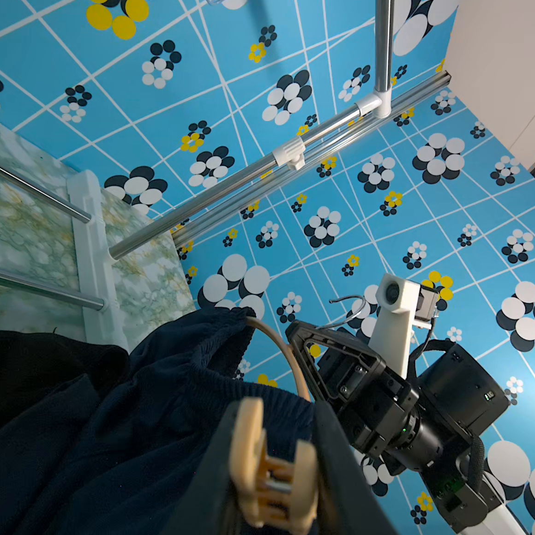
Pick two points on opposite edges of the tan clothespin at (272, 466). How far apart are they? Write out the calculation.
Actual span ≈ 2.0 cm
Endpoints: (229, 466), (317, 466)
Apparent span = 317 − 229 = 88 px
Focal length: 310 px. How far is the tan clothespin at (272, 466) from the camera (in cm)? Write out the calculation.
Distance = focal length × actual span ÷ apparent span = 310 × 2.0 ÷ 88 = 7.0 cm
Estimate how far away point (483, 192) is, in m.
0.813
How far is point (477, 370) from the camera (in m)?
0.294
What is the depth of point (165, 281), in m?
0.785
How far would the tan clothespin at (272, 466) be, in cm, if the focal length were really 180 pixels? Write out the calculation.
Distance = focal length × actual span ÷ apparent span = 180 × 2.0 ÷ 88 = 4.1 cm
